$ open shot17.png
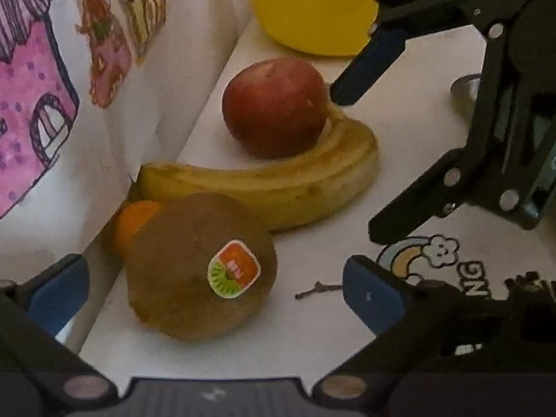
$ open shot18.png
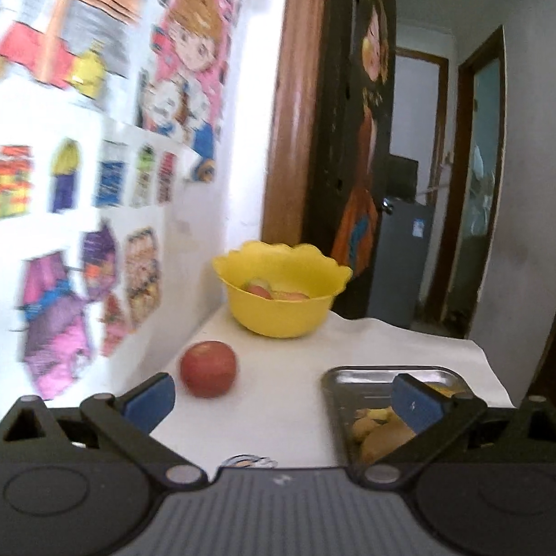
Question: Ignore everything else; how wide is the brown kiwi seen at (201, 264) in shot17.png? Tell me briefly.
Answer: Around 6.1 cm across.

